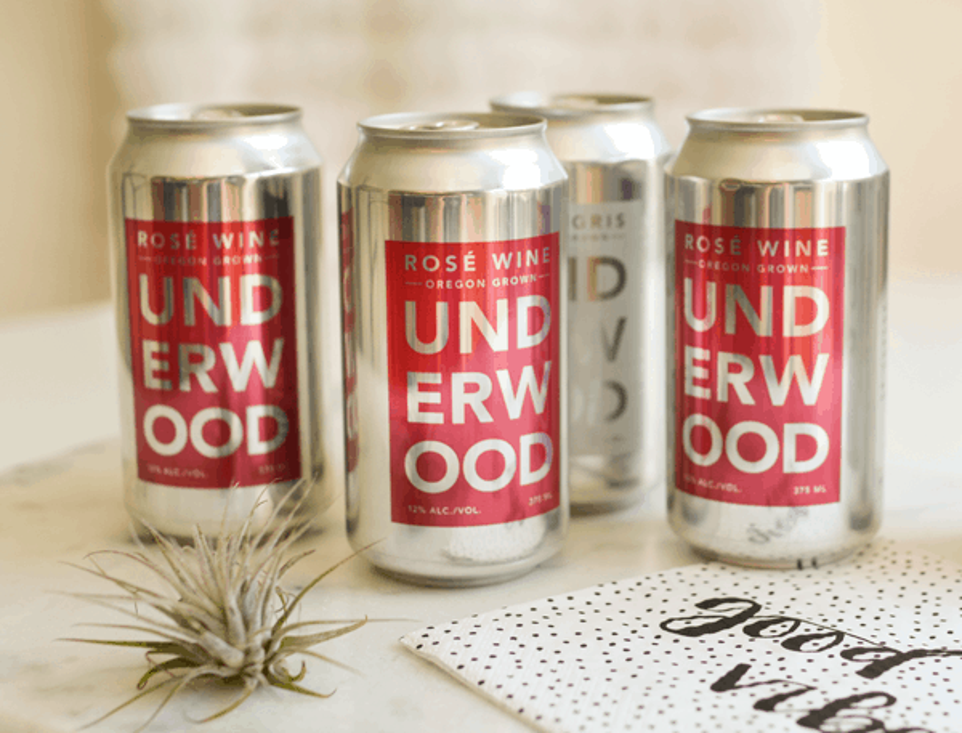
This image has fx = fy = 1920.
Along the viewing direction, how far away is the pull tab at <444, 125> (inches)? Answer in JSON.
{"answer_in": 22.1}
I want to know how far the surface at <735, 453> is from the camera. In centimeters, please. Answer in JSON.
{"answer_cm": 55.4}
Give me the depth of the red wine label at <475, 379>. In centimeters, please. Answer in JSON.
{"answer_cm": 53.7}
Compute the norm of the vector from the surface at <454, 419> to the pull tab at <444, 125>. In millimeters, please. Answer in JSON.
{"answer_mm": 89}
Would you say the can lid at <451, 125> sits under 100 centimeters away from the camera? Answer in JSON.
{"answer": true}
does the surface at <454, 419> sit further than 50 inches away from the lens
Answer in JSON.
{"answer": false}
